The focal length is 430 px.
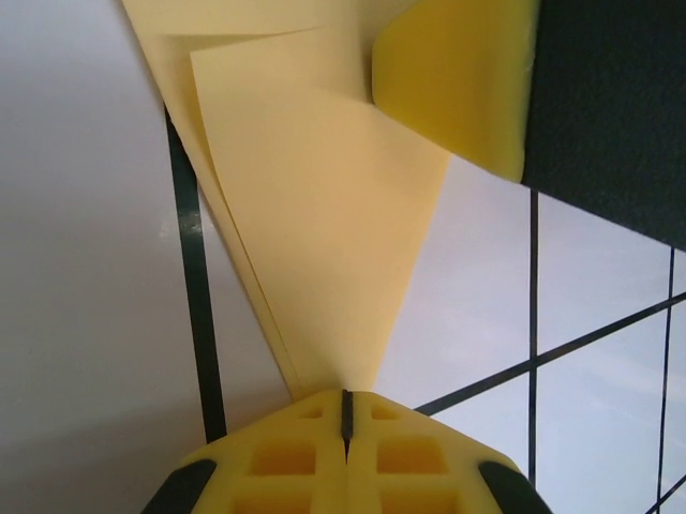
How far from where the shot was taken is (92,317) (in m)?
0.068

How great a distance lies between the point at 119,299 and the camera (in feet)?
0.230

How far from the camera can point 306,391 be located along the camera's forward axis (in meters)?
0.091

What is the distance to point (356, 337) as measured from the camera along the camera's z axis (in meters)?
0.097

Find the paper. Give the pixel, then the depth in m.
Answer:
[323,225], 0.089 m

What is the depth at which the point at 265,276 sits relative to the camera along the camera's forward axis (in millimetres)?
83

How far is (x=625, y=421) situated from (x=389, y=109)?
0.562 ft

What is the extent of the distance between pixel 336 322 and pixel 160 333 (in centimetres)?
3.6

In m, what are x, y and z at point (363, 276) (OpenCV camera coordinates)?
(0.005, 0.004, 0.096)

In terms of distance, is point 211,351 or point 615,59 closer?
point 615,59

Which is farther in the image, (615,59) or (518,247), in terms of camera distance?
(518,247)

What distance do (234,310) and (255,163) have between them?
28 millimetres

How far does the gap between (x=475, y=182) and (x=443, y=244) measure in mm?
19

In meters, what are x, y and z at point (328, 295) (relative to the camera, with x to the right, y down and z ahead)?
(-0.003, 0.008, 0.092)

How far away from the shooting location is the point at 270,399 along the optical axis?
0.087m

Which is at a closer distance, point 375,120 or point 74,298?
point 74,298

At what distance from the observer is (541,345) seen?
0.448ft

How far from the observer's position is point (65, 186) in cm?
6.4
